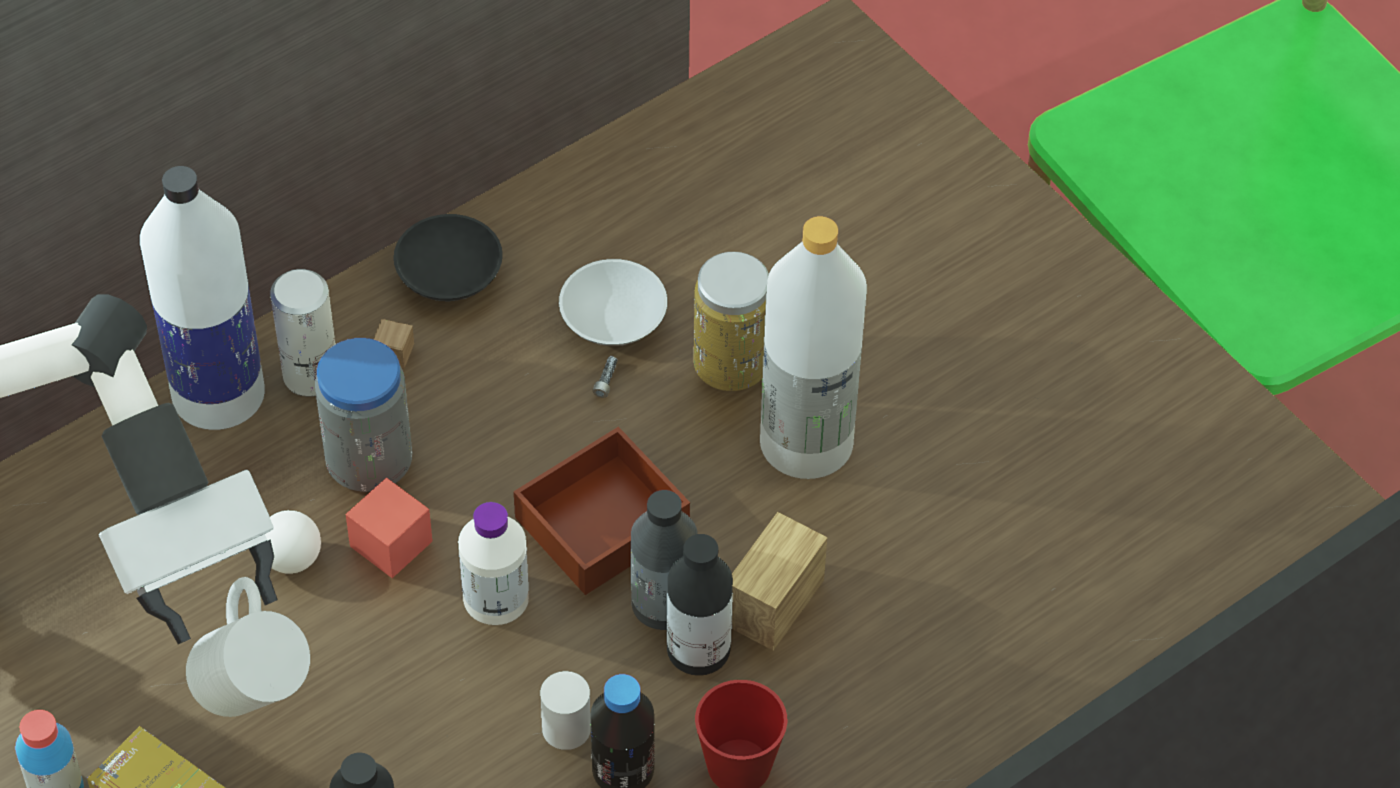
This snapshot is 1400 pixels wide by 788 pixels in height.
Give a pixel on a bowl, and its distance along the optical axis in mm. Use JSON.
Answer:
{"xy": [448, 257], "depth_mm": 3144}

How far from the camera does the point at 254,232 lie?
11.419 feet

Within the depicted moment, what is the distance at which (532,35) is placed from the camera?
355.9 cm

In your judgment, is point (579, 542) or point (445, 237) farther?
point (445, 237)

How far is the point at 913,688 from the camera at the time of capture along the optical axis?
9.390 feet

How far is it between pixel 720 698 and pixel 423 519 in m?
0.334

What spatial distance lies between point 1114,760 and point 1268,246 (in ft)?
3.620

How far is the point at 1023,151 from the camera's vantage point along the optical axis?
13.641 ft

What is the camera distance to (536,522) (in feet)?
9.594

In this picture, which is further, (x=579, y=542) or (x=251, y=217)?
(x=251, y=217)

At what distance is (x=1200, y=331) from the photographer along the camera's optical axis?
10.190 feet

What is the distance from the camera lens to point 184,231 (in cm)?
281.8

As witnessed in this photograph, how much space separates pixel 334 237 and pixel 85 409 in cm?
33.4

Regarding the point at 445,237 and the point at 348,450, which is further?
the point at 445,237

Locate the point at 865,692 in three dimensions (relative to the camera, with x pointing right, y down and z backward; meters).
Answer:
(0.147, 0.266, -2.859)

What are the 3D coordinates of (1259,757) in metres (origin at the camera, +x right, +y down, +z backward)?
(0.476, 0.310, -2.737)

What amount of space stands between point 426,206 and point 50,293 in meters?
0.495

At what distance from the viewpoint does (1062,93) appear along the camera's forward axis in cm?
421.9
